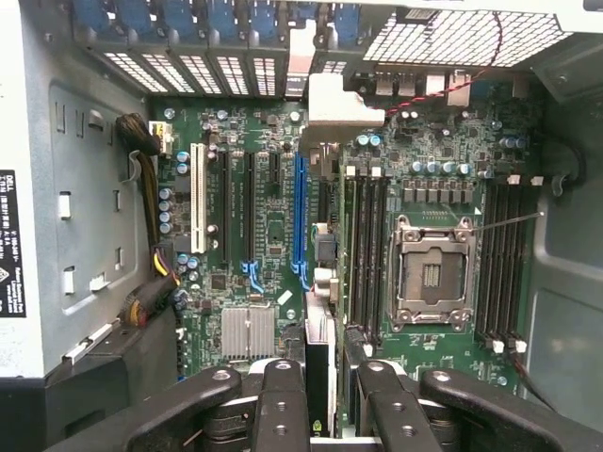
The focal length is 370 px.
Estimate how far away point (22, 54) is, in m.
0.151
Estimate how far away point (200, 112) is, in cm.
29.6
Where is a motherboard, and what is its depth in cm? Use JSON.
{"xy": [382, 237], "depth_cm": 31.2}
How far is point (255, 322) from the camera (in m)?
0.311
